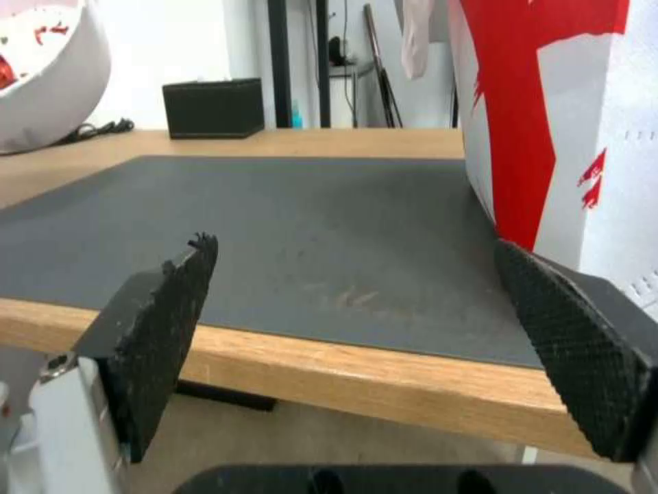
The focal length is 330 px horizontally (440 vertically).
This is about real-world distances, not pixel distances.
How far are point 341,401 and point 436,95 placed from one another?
113.25 inches

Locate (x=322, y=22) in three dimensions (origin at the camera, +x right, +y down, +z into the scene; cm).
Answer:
(-3.5, -67.7, 135.1)

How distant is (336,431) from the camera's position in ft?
3.764

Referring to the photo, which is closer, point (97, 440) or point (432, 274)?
point (97, 440)

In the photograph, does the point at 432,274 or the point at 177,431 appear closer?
the point at 432,274

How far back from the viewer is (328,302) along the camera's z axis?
10.30 inches

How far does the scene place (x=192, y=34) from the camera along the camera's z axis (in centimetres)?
85.3

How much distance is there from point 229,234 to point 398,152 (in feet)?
1.144

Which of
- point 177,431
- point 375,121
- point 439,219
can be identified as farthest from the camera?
point 375,121

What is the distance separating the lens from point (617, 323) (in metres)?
0.078

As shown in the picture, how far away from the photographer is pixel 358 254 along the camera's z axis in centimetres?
31.8

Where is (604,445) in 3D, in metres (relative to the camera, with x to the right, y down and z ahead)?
(0.064, 0.035, 0.078)

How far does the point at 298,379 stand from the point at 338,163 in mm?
380

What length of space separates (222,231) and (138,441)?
1.012ft

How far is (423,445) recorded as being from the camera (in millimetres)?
1092

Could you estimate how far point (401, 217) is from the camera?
14.85 inches

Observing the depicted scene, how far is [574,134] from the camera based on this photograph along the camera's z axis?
18.5cm

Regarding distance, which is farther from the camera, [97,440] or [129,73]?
[129,73]

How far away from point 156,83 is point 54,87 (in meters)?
0.597

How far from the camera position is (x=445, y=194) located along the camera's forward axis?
0.424 metres

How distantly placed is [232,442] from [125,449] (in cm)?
120.3

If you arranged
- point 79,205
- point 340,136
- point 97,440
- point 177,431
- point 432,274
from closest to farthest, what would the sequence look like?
point 97,440, point 432,274, point 79,205, point 340,136, point 177,431

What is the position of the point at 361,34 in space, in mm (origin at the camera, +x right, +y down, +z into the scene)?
(234, -1213, 2565)
